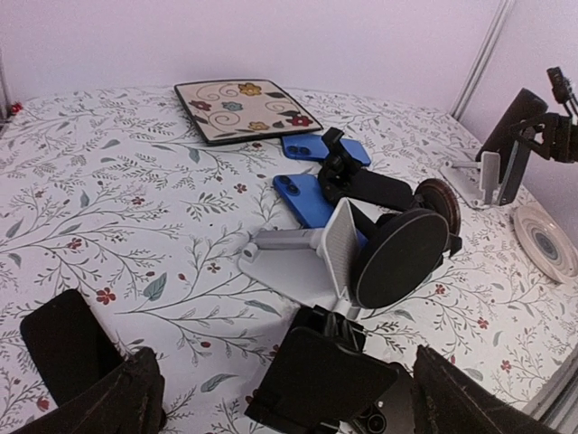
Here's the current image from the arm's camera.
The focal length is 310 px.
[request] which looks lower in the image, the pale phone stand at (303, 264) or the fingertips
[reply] the fingertips
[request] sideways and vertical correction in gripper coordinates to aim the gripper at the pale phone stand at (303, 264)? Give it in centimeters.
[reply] right 1.7 centimeters and down 9.6 centimeters
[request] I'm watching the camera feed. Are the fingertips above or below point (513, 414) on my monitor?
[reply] above
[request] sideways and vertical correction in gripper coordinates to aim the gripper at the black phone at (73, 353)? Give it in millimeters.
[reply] left 173 millimeters and down 97 millimeters
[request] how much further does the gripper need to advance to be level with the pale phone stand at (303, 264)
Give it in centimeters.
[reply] 19.9 centimeters
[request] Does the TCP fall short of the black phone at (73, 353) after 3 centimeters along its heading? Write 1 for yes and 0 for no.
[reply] 1
